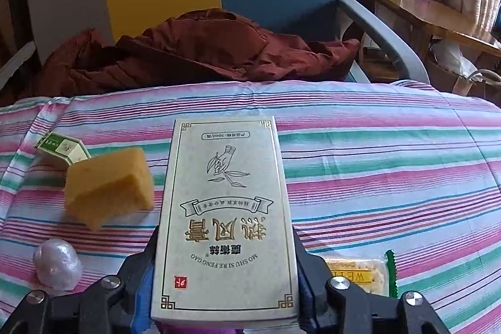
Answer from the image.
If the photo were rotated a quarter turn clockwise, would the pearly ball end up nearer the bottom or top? Top.
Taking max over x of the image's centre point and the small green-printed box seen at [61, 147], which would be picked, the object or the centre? The centre.
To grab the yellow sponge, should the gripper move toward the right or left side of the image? Left.
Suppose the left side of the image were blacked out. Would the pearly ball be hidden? Yes.
